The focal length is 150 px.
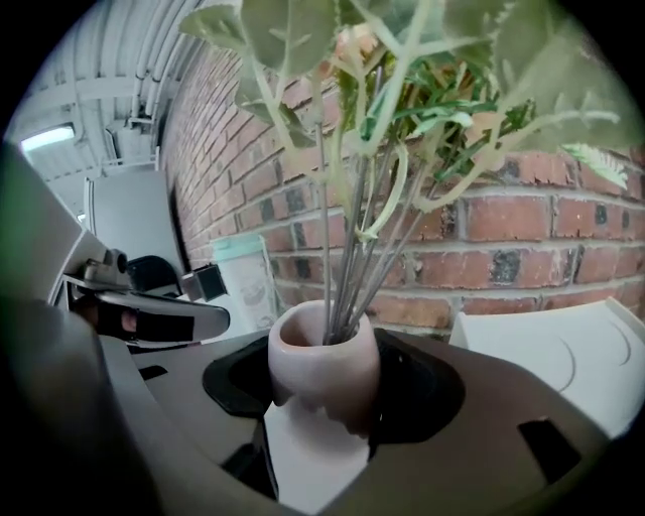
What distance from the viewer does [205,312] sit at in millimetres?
103

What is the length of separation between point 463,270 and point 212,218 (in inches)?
24.15

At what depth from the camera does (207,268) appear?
0.456m

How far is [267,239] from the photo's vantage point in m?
0.291

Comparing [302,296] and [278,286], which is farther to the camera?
[278,286]

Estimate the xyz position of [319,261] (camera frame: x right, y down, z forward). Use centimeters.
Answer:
(-1.1, 0.6, 23.7)

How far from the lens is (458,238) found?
0.132m

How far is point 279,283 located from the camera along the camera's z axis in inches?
12.19

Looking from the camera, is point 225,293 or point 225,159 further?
point 225,293

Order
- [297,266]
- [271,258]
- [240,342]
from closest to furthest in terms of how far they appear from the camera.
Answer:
1. [240,342]
2. [297,266]
3. [271,258]

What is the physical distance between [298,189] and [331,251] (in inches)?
4.20

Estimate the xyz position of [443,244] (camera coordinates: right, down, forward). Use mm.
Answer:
(127, -14, 142)

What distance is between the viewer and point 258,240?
0.650 feet

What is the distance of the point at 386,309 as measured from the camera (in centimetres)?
19.8

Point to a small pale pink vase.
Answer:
(326, 368)

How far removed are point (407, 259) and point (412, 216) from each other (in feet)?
0.166

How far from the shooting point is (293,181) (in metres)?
0.220

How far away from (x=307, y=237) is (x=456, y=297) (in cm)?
21.9
